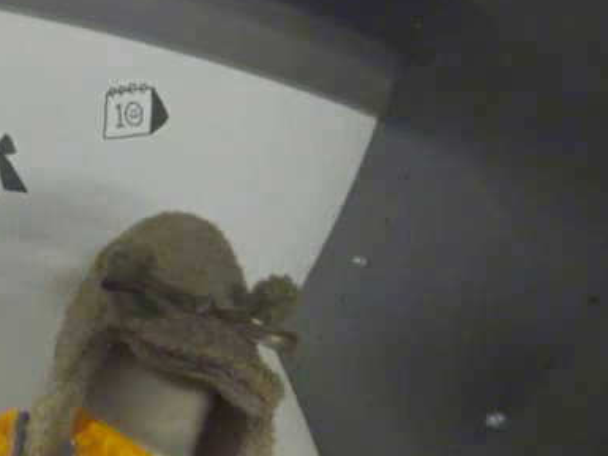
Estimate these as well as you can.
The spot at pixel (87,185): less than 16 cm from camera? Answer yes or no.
No.

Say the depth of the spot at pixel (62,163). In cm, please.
I'd estimate 30.5 cm.

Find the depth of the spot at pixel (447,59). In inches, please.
The camera is 11.8 in from the spot at pixel (447,59).

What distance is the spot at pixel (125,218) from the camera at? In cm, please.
33.7 cm, roughly.

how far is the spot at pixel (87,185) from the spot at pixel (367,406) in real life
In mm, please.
roughly 244 mm

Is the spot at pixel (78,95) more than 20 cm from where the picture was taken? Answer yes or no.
Yes.

